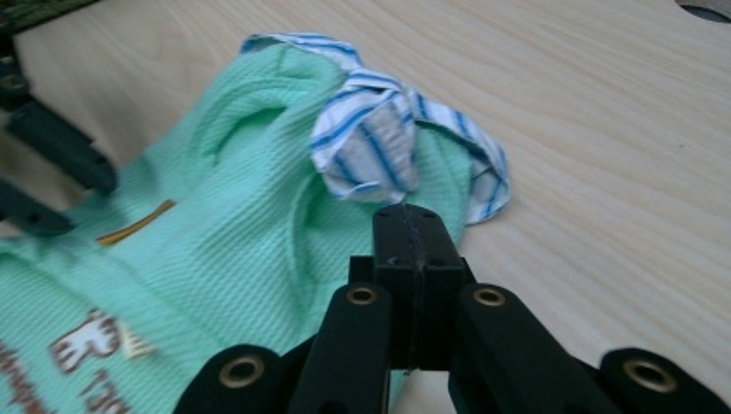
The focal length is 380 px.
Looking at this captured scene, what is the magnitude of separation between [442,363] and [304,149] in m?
0.09

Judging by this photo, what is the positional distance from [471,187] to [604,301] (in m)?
0.07

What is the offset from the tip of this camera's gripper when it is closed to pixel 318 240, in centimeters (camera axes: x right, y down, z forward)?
(-2.7, 0.7, 3.4)

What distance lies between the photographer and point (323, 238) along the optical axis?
14.8cm

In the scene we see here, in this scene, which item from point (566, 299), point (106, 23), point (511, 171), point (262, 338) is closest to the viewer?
point (262, 338)

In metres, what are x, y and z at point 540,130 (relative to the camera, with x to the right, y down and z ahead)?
(0.085, -0.037, 0.181)

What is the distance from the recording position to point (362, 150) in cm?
11.2

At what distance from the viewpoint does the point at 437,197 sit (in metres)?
0.15

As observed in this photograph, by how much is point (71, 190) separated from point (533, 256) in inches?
8.39

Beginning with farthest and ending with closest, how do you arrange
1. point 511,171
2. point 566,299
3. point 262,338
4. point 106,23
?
1. point 106,23
2. point 511,171
3. point 566,299
4. point 262,338

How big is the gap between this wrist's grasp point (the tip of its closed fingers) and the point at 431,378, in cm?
5.3

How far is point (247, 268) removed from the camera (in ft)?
0.45

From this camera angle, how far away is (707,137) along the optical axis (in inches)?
6.83

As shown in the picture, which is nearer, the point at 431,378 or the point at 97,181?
the point at 431,378

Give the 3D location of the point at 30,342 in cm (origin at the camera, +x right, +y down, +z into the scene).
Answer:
(-12.8, 5.2, 14.3)

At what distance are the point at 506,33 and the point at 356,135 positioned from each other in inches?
6.38

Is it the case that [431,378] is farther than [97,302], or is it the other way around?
[97,302]

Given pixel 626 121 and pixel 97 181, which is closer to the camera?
pixel 97 181

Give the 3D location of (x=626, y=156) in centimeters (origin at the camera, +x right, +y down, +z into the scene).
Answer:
(12.0, -2.3, 17.1)

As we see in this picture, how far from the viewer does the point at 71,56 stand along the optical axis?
23.6cm

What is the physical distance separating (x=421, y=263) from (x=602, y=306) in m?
0.10

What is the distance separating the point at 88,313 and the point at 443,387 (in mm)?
139

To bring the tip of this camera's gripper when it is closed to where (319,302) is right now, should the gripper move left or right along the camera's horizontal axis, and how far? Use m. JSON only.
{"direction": "left", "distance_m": 0.025}

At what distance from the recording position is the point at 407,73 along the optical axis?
207mm

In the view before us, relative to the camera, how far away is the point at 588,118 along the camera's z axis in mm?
184

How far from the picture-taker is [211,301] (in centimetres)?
13.1

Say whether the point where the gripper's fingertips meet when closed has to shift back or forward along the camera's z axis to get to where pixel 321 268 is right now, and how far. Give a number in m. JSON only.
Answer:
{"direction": "forward", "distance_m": 0.030}
